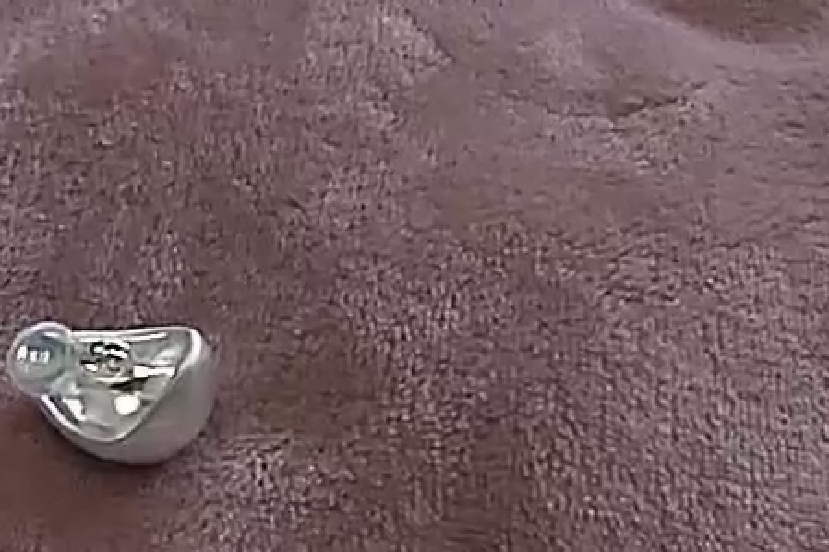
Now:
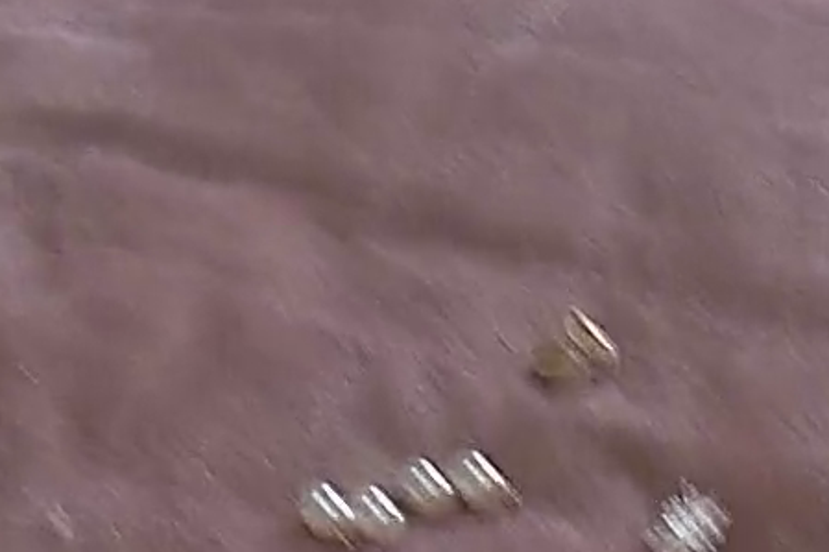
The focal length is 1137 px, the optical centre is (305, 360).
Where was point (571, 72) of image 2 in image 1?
out of view
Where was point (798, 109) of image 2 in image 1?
out of view
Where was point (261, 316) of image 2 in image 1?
out of view
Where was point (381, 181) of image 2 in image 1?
out of view
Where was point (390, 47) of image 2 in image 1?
out of view
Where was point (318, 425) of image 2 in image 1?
out of view
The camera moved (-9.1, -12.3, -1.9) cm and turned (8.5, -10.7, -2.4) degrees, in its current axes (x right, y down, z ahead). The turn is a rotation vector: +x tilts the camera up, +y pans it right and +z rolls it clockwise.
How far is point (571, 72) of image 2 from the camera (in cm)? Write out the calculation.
In image 1: out of view, so can't triangulate
Depth ≈ 39.6 cm
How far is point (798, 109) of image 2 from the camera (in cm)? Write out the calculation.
In image 1: out of view, so can't triangulate
Depth ≈ 36.9 cm
